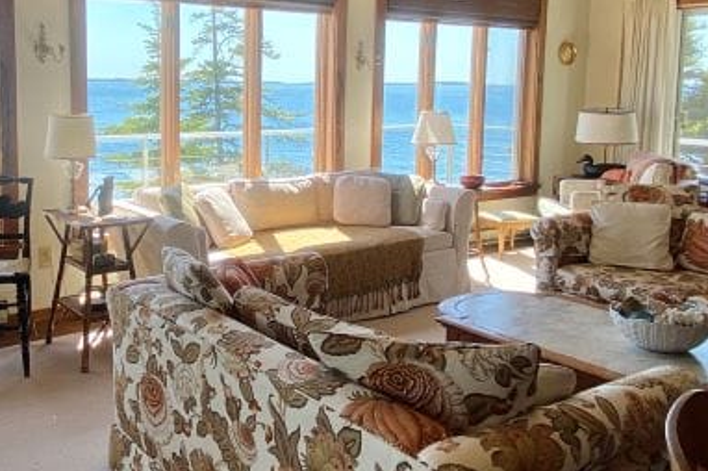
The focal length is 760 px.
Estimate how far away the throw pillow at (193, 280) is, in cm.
240.4
